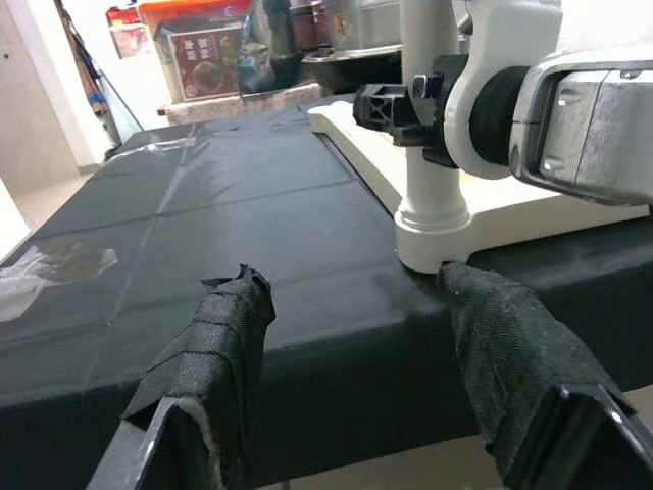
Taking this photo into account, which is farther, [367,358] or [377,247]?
[377,247]

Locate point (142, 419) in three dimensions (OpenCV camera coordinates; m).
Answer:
(-0.027, 0.025, 0.060)

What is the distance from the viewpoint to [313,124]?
709mm

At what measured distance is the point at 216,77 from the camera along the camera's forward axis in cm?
128.4

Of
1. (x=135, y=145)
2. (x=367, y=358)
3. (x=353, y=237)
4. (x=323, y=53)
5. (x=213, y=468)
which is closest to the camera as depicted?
(x=213, y=468)

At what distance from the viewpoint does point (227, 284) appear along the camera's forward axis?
0.303 feet

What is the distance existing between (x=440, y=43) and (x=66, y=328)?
0.296m

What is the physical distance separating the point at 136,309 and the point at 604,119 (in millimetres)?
289

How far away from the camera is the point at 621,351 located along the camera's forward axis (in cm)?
26.6

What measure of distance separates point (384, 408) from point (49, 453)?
0.609 feet

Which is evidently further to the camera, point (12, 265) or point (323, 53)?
point (323, 53)

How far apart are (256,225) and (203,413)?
345 mm

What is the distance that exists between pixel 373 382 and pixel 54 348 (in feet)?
0.671

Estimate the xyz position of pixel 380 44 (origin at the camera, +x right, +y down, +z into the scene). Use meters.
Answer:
(0.118, -0.469, 0.963)

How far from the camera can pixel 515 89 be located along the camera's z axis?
164 millimetres

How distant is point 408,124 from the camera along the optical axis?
0.737ft

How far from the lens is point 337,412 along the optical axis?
0.775ft

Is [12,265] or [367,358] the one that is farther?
[12,265]

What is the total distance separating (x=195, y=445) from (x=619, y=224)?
0.355m

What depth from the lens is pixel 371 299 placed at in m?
0.268

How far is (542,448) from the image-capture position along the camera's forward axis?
0.063 m

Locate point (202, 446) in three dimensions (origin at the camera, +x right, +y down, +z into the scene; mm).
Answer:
(-19, 31, 63)

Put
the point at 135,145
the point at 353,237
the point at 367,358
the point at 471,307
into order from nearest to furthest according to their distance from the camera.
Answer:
1. the point at 471,307
2. the point at 367,358
3. the point at 353,237
4. the point at 135,145
